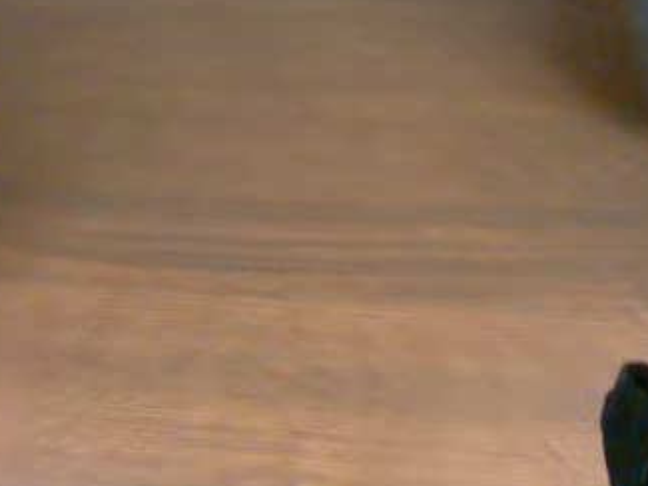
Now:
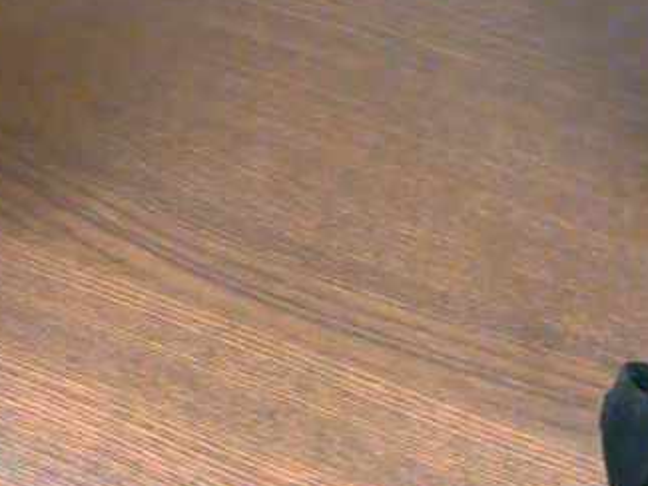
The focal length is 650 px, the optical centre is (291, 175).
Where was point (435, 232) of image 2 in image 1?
[299, 146]
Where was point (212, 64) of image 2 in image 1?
[45, 45]
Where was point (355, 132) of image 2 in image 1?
[202, 71]
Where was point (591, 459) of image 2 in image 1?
[485, 313]
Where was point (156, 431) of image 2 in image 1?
[77, 409]
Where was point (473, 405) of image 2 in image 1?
[368, 297]
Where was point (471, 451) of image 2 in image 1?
[374, 339]
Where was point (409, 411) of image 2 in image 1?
[310, 320]
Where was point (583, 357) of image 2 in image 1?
[460, 225]
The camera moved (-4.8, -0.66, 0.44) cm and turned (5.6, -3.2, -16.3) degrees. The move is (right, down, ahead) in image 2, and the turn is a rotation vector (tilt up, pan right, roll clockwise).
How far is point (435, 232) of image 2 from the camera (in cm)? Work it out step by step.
In image 1: (299, 146)
Lens distortion: small
Without the rotation = (299, 146) rotated by (-5.6, 3.2, 16.3) degrees = (334, 217)
Shift in x = 334 - 435 = -101 px
Pixels from centre = 334 - 291 = 43 px
Depth = (focal length × move right - pixels from centre × move ahead) / shift = (650 × (-4.8) - 43 × 0.44) / (-101) = (-3120 - 18.92) / (-101) = -3138.92 / (-101) = 31.1 cm
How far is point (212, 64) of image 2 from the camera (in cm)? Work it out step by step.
In image 1: (45, 45)
Lens distortion: small
Without the rotation = (45, 45) rotated by (-5.6, 3.2, 16.3) degrees = (125, 55)
Shift in x = 125 - 212 = -87 px
Pixels from centre = 125 - 291 = -166 px
Depth = (focal length × move right - pixels from centre × move ahead) / shift = (650 × (-4.8) - (-166) × 0.44) / (-87) = (-3120 - (-73.04)) / (-87) = -3046.96 / (-87) = 35.0 cm
